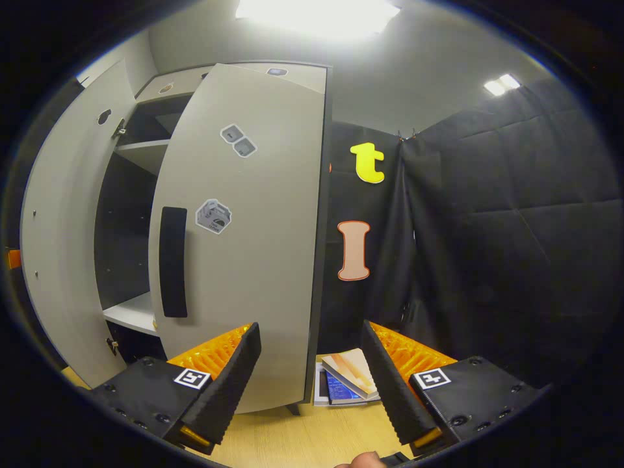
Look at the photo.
distance from the books located at x=348, y=380 to the point at x=413, y=292, in centimetres? 65.5 centimeters
How far are the point at x=461, y=141 and the point at x=202, y=311 from each other, in centimetres? 107.0 centimeters
Estimate depth: the point at x=413, y=292. I need it in centimetres. 94.8 centimeters
What's the z-distance of the books located at x=348, y=380 from the camera, in centimetres? 46.7 centimeters
Could you work out the distance between the point at x=285, y=193 and the point at x=340, y=116, in centimetres? 105.0 centimeters
I'm trying to figure out if the point at x=340, y=116 or the point at x=202, y=311 is closer to the camera. Which? the point at x=202, y=311
Estimate the distance from the camera to the point at x=283, y=236. I need it in centimetres. 32.3 centimeters
Not the pixel distance, the real one: how far is the point at x=380, y=93 from the point at x=283, y=236, in centimetres? 130.5 centimeters
